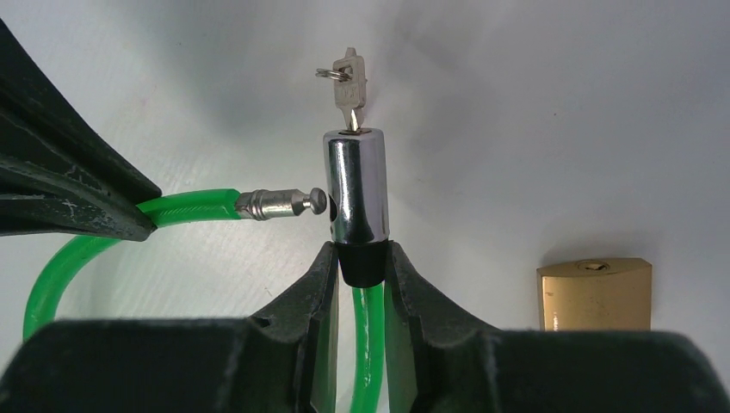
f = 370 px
How far back from the lens is pixel (x=75, y=99) in millimeters?
193
I want to know how far pixel (x=145, y=391) is from the camera. In millimeters, please.
31
How far from the camera would you say pixel (x=431, y=193) is in millimeters?
183
Pixel (x=368, y=171) and pixel (x=270, y=52): which of them is farther from the lens?
pixel (x=270, y=52)
How far away from the viewer does pixel (x=415, y=116) sit in millimeters?
175
In this image, is pixel (x=139, y=116) over 400 millimeters away from the camera?
No
Can you measure pixel (x=145, y=391) to pixel (x=139, y=116) in millimeters?
199
how far apart pixel (x=75, y=99) and pixel (x=270, y=52)
In millimeters, please.
111
